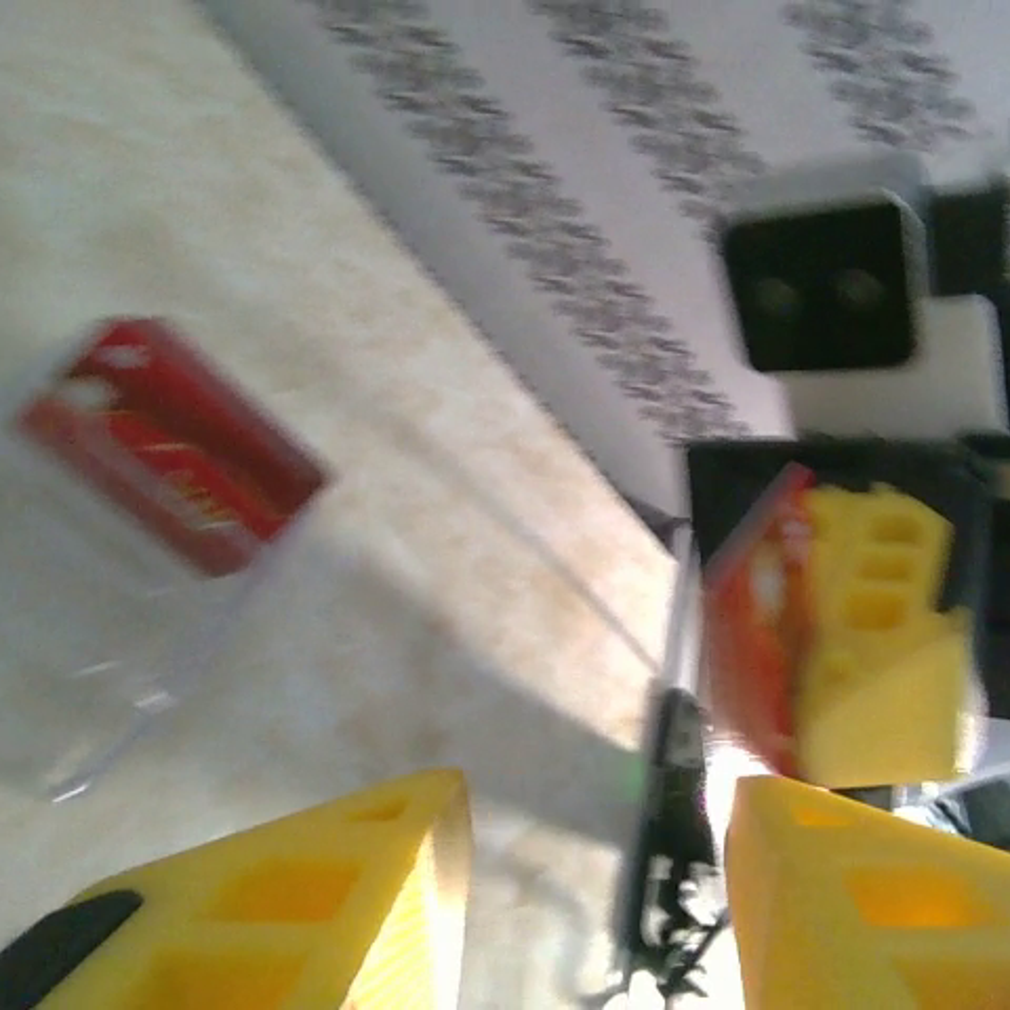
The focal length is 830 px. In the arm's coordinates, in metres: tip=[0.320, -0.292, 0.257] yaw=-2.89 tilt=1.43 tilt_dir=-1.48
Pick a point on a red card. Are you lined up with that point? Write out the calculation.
Red card: pixel (135, 415)
Where the gripper would land if it went straight down: left of the picture
Error right in the picture ≈ -0.057 m (as if seen from straight overhead; perspective puts the point's pixel right of the landing spot)
Error up in the picture ≈ 0.193 m
Picture right, in the arm's axes = (cos(yaw), sin(yaw)) = (cos(-2.89), sin(-2.89)) = (-0.969, -0.249)
Picture up, in the arm's axes = (-sin(yaw), cos(yaw)) = (0.249, -0.969)
Move = error right × picture right + error up × picture up = -0.057 × (-0.969, -0.249) + 0.193 × (0.249, -0.969) = (0.103, -0.173) m
Target = tip + move = (0.320, -0.292) + (0.103, -0.173) = (0.423, -0.465) m
Distance to move = √(0.103² + (-0.173)²) = 0.201 m
Lined up (within 0.02 m)? 0.201 ≥ 0.02, so no
